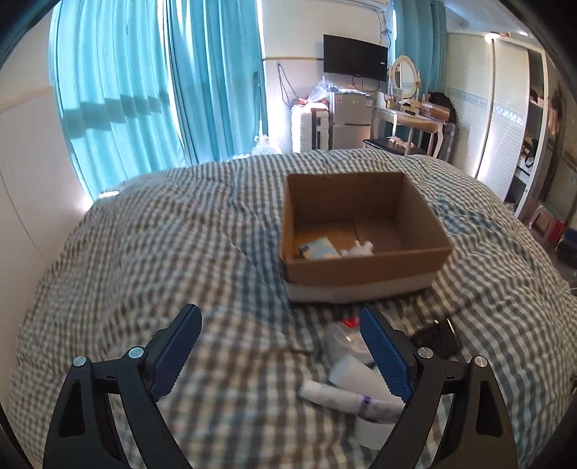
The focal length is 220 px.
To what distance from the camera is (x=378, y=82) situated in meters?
1.77

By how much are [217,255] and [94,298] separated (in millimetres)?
268

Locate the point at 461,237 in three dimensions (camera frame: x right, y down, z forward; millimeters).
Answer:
(358, -18, 331)

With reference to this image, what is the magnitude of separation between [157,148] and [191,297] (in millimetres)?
1625

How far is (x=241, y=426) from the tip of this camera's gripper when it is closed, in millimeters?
115

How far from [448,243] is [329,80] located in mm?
2312

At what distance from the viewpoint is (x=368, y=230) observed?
39.8cm

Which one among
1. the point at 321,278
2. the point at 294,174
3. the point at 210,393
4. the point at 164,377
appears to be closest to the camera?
the point at 164,377

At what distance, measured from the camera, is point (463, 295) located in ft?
0.79

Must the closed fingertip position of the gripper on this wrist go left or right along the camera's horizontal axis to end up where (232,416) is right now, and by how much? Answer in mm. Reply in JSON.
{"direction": "left", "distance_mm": 39}

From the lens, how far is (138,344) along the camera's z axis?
194mm

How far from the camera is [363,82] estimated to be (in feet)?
5.81

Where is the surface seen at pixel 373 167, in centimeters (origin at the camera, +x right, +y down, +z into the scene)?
(27.3, -23.3, 57.9)

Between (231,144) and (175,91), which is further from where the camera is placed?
(231,144)

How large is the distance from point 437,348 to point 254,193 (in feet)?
1.54

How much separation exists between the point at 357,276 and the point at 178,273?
0.749 ft

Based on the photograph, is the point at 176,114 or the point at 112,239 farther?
the point at 176,114

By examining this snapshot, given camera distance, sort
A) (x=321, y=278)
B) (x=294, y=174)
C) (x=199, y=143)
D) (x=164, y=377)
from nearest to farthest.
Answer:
(x=164, y=377), (x=321, y=278), (x=294, y=174), (x=199, y=143)

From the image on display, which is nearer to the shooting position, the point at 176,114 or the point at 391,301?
the point at 391,301

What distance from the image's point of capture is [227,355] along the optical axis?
192 mm

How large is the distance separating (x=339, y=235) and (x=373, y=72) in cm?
239.2

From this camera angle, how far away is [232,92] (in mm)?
1784

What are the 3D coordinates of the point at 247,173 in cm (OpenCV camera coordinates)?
(-8.7, -19.9, 57.9)

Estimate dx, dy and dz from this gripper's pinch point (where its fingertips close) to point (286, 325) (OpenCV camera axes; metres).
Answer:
(0.009, 0.067, 0.145)

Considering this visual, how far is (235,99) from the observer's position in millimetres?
1848

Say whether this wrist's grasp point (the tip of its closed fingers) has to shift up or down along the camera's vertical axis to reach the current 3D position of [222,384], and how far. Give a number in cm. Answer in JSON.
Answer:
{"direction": "down", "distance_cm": 8.9}

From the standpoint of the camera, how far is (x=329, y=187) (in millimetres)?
372
